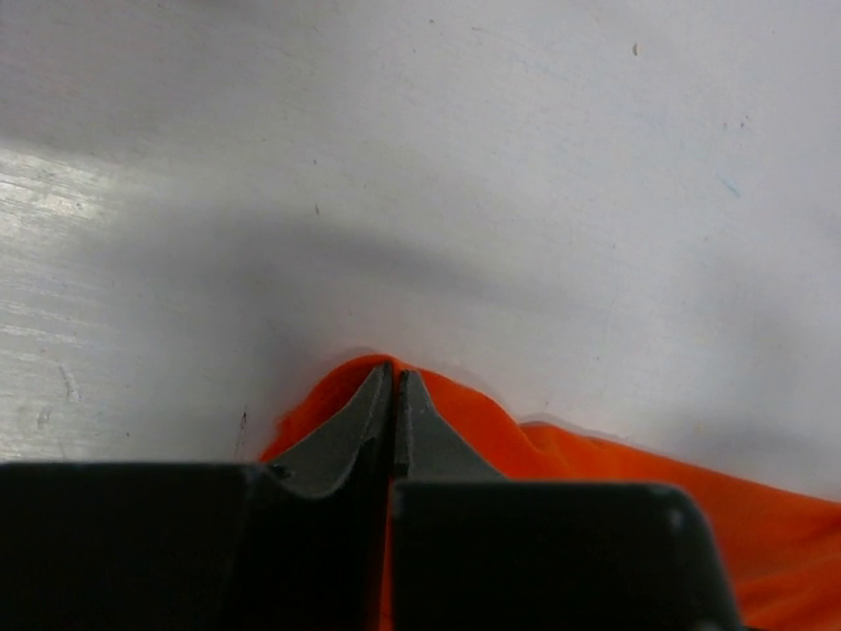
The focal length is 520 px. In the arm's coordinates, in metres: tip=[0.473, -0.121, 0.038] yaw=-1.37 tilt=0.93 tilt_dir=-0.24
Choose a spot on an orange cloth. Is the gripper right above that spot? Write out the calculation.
Orange cloth: pixel (778, 538)
Going straight down, the gripper lands at: (366, 368)
Error right in the image ≈ 0.253 m
Error up in the image ≈ -0.116 m
Image right, in the arm's axes = (cos(yaw), sin(yaw)) = (cos(-1.37), sin(-1.37)) = (0.199, -0.980)
Image up, in the arm's axes = (-sin(yaw), cos(yaw)) = (0.980, 0.199)
Move = error right · image right + error up · image up = 0.253 · (0.199, -0.980) + (-0.116) · (0.980, 0.199) = (-0.063, -0.271) m
Goal = tip + move = (0.473, -0.121) + (-0.063, -0.271) = (0.410, -0.392) m
Length of the move = √((-0.063)² + (-0.271)²) = 0.278 m
Lined up (within 0.02 m)? 0.278 ≥ 0.02, so no
